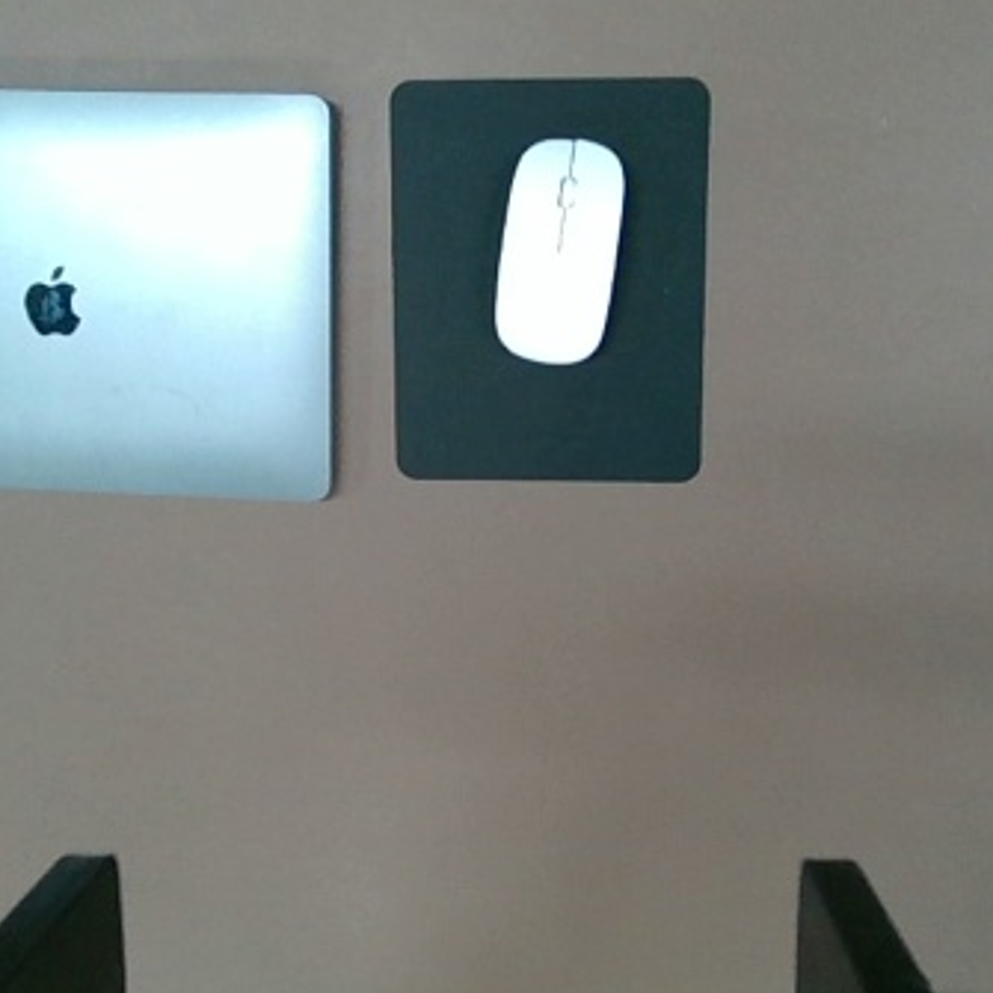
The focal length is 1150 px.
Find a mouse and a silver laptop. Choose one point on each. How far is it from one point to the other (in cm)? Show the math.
Mouse: at (558, 262), depth ~ 59.1 cm
Silver laptop: at (57, 291), depth ~ 61.4 cm
Gap across the image ~ 26.8 cm
Depth gap = 61.4 - 59.1 = 2.3 cm
Total distance = sqrt(gap across the image**2 + depth gap**2) = sqrt(26.8**2 + 2.3**2) = 26.9 cm
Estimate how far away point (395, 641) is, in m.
0.643
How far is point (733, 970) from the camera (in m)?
0.668
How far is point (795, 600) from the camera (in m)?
0.627
